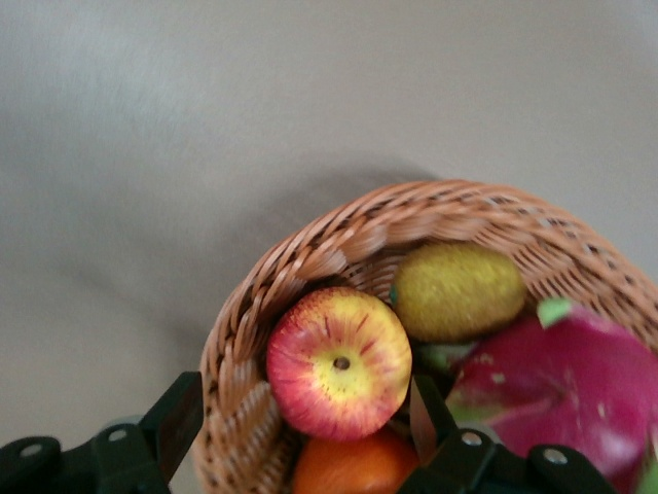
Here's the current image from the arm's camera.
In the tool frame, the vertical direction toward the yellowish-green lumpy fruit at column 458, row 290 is up.
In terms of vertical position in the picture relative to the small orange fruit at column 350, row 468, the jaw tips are further up.
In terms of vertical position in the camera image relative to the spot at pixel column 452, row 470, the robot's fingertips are further up.
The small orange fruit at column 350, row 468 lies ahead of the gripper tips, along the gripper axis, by 1.8 cm.
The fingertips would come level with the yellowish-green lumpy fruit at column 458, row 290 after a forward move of 2.6 cm.
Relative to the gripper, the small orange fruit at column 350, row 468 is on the right.
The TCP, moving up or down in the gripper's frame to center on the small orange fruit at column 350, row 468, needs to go 4.1 cm down.
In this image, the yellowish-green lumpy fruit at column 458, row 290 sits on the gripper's right.
